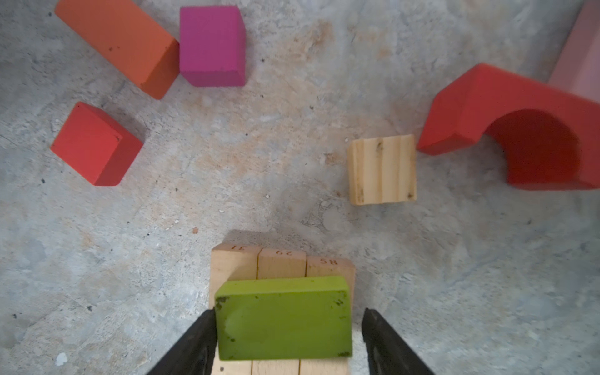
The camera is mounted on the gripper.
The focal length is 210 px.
[request] Sweeping across the image from its right edge, which of the green brick at [280, 318] or the red arch would the gripper draw level with first?
Options: the red arch | the green brick
[reply] the red arch
[request] To bring the red arch to the middle of the view, should the viewport pan right or left?
Options: left | right
[reply] right
